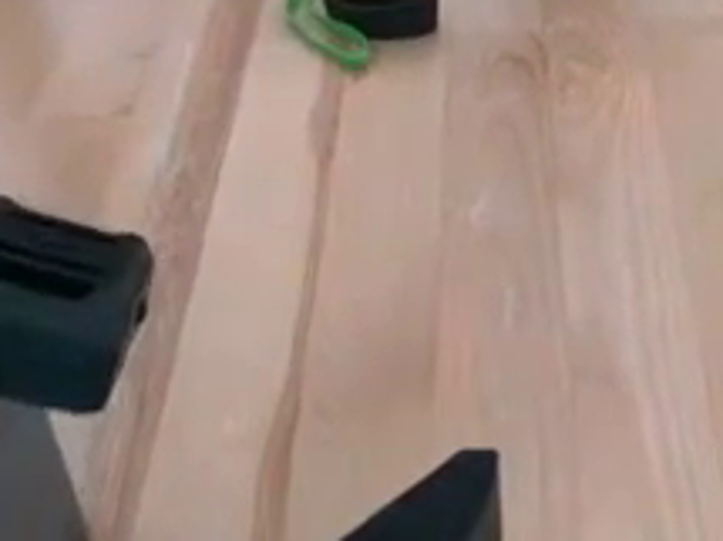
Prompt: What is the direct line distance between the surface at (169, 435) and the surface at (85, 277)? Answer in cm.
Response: The segment joining the surface at (169, 435) and the surface at (85, 277) has a length of 18.1 centimeters.

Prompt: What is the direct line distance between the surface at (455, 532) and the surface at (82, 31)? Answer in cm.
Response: The segment joining the surface at (455, 532) and the surface at (82, 31) has a length of 51.6 centimeters.

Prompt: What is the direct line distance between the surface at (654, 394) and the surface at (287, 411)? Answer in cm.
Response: The segment joining the surface at (654, 394) and the surface at (287, 411) has a length of 12.4 centimeters.

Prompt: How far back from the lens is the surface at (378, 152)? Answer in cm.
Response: The distance from the camera to the surface at (378, 152) comes out to 46.9 centimeters.

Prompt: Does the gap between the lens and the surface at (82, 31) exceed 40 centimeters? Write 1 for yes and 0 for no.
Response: 1

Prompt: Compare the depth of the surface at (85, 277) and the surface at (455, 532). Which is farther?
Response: Given the surface at (85, 277) and the surface at (455, 532), the farther one from the lens is the surface at (85, 277).

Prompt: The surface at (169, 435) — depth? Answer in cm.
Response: The surface at (169, 435) appears at a camera distance of 37.6 centimeters.

